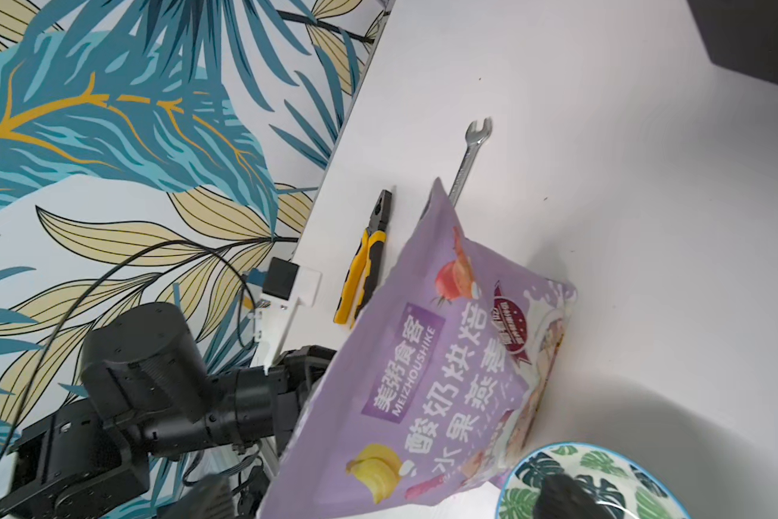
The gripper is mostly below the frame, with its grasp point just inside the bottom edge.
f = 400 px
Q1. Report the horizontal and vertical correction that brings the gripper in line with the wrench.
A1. right 9.9 cm, then up 0.8 cm

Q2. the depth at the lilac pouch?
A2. 20.9 cm

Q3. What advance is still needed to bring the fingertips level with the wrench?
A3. 40.2 cm

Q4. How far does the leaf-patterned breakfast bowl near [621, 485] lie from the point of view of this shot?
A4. 25.6 cm

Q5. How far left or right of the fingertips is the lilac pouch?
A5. right 1.7 cm

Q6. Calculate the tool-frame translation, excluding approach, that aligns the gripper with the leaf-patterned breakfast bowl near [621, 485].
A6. right 15.1 cm, then down 14.4 cm

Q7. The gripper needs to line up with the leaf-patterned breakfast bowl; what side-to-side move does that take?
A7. right 15.1 cm

